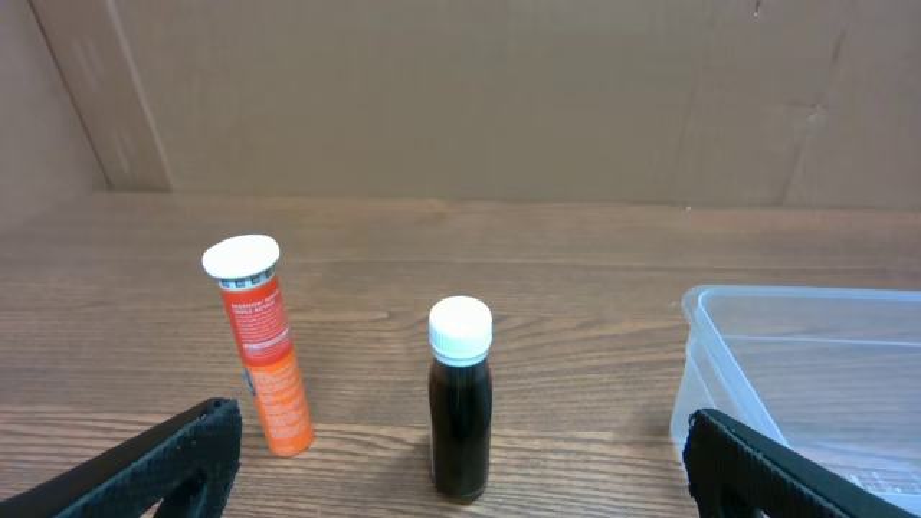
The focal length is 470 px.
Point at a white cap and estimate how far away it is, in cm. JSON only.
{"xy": [458, 317], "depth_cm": 21.4}
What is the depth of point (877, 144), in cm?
55.7
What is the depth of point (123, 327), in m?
0.383
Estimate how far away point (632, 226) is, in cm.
55.0
